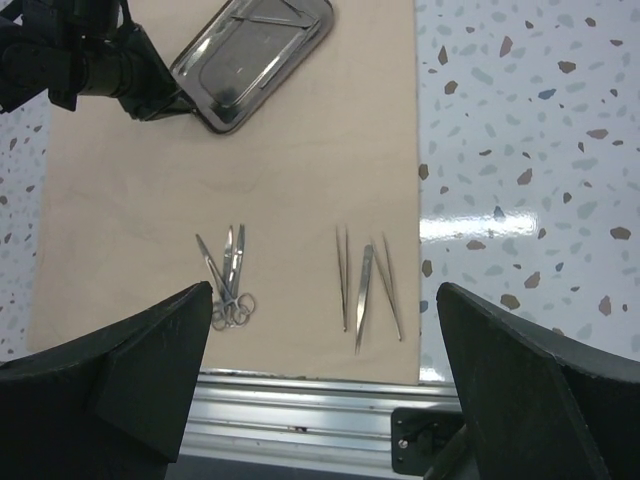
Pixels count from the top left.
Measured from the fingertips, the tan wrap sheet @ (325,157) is 39.4 cm away.
